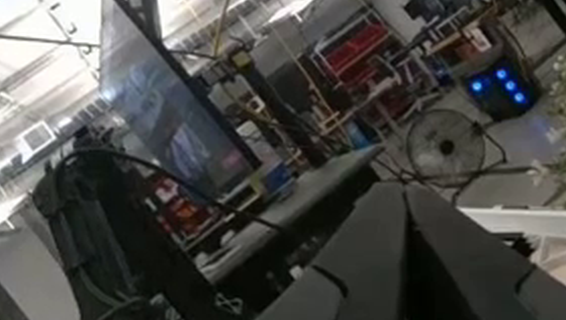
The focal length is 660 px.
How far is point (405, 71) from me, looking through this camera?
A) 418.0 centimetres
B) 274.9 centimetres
A) 418.0 centimetres
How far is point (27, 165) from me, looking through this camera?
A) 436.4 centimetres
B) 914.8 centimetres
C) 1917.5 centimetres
A) 436.4 centimetres
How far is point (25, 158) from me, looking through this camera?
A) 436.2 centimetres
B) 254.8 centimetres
A) 436.2 centimetres
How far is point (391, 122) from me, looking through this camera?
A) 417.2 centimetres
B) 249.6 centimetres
A) 417.2 centimetres
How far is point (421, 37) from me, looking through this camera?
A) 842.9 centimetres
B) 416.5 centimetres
B) 416.5 centimetres
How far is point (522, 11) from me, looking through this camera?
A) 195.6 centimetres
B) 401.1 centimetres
B) 401.1 centimetres
